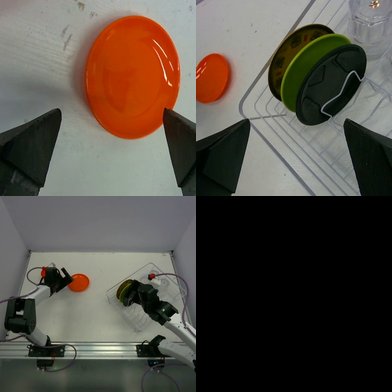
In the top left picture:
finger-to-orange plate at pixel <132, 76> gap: 96 mm
